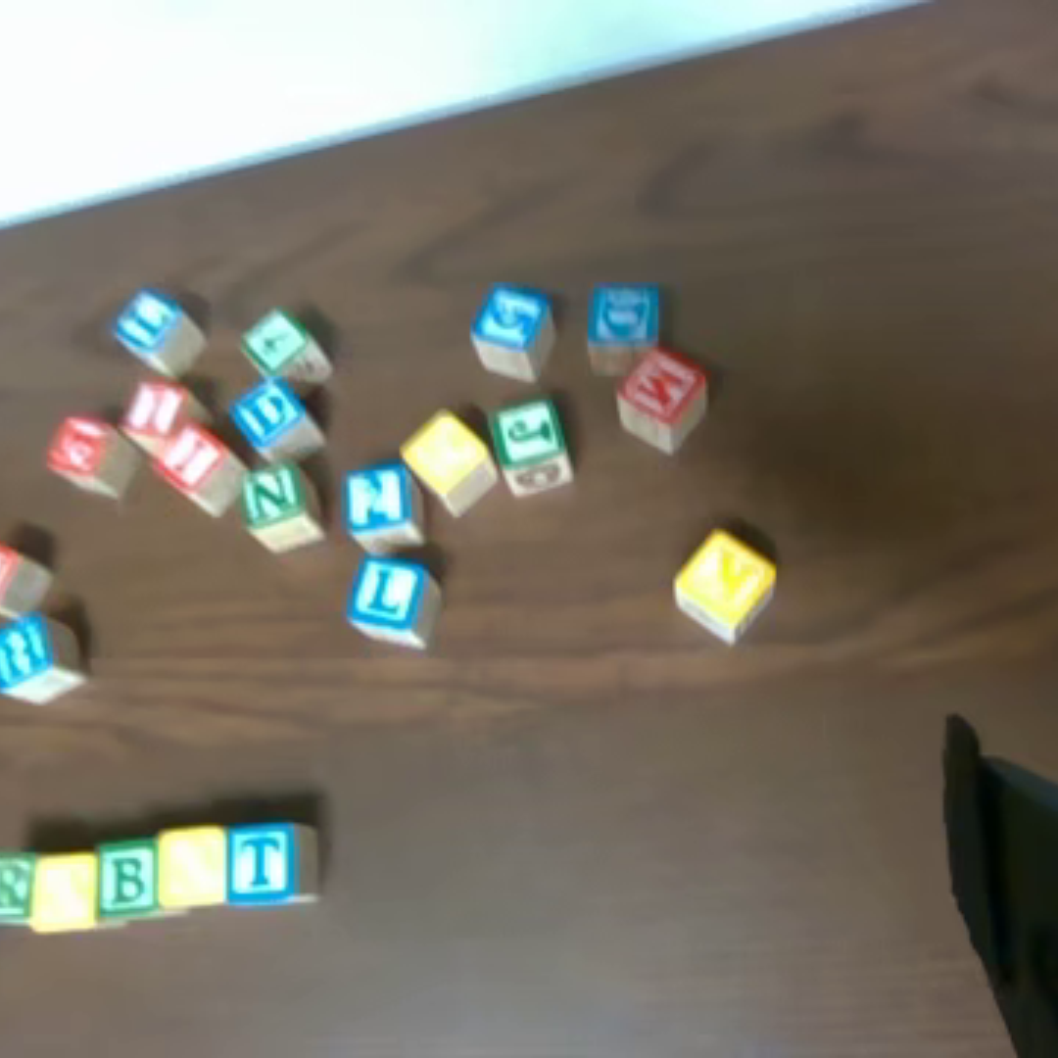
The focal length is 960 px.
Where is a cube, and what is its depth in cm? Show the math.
Pixel: (724, 583)
Edges: (698, 622), (751, 548)
Apparent size = √((751 − 698)² + (622 − 548)²) = 91 px
Actual size ≈ 3.7 cm
Depth = focal length × actual size ÷ apparent size = 960 × 3.7 ÷ 91 = 39.0 cm
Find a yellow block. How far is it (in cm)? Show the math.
Pixel: (189, 847)
Edges: (192, 830), (192, 906)
Apparent size = 906 − 830 = 76 px
Actual size ≈ 3.1 cm
Depth = focal length × actual size ÷ apparent size = 960 × 3.1 ÷ 76 = 39.2 cm
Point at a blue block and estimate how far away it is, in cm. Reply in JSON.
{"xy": [515, 312], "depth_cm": 45.9}
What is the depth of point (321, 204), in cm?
55.5
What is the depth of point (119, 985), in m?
0.42
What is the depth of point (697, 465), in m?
0.44
